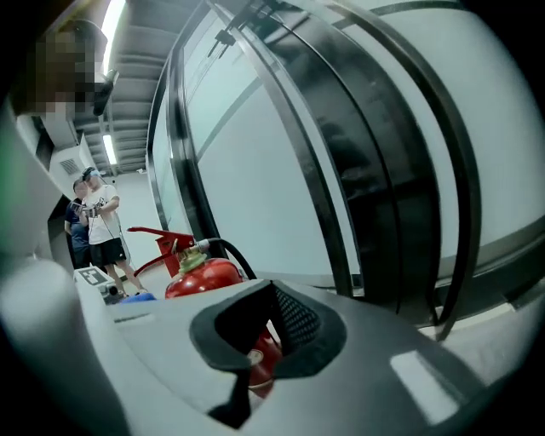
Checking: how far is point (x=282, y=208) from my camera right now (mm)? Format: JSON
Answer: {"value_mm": 379}
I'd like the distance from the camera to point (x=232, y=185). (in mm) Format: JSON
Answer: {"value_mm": 489}
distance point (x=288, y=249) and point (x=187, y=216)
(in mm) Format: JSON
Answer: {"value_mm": 600}
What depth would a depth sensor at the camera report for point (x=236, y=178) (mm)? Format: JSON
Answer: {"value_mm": 465}
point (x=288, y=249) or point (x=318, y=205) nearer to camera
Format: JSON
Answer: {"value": "point (x=318, y=205)"}
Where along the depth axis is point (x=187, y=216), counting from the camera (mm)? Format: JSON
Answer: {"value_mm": 654}
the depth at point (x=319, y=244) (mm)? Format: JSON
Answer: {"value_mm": 337}
